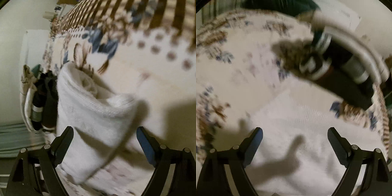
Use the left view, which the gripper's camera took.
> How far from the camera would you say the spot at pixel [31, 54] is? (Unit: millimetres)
~1080 mm
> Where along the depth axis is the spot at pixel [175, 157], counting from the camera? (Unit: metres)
~0.042 m
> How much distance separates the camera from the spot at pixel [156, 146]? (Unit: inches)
~2.4 in
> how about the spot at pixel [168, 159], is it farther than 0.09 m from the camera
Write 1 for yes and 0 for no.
0
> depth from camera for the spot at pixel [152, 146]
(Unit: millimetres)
~62 mm
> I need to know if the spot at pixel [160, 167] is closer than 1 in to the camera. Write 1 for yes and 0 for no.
0
